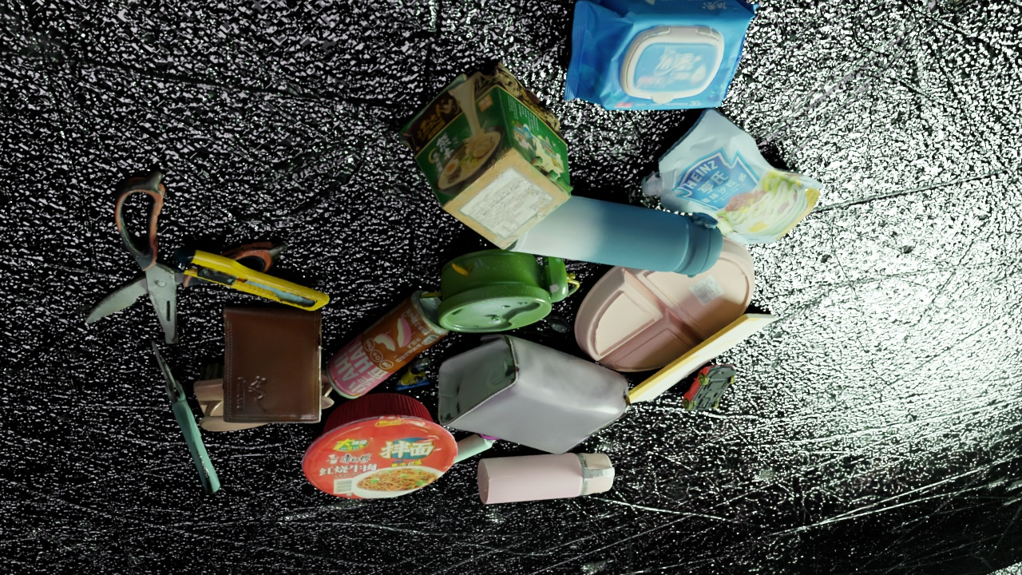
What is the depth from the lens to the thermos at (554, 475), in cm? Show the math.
Edges: (477, 482), (614, 471)
True size across the view ≈ 20.4 cm
Size in pixels = √((614 - 477)² + (482 - 471)²) = 137 px
Focal length ≈ 730 px
Distance from the camera = focal length × true size / size in pixels = 730 × 20.4 / 137 = 108.7 cm
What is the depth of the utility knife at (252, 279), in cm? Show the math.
Edges: (175, 257), (328, 302)
True size across the view ≈ 15.4 cm
Size in pixels = √((328 - 175)² + (302 - 257)²) = 159 px
Distance from the camera = focal length × true size / size in pixels = 730 × 15.4 / 159 = 70.7 cm
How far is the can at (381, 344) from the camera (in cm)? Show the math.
Edges: (329, 382), (440, 301)
True size across the view ≈ 15.2 cm
Size in pixels = √((440 - 329)² + (382 - 301)²) = 137 px
Distance from the camera = focal length × true size / size in pixels = 730 × 15.2 / 137 = 81.0 cm
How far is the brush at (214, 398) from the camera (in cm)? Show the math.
Edges: (200, 407), (330, 393)
True size across the view ≈ 14.7 cm
Size in pixels = √((330 - 200)² + (407 - 393)²) = 131 px
Distance from the camera = focal length × true size / size in pixels = 730 × 14.7 / 131 = 81.9 cm
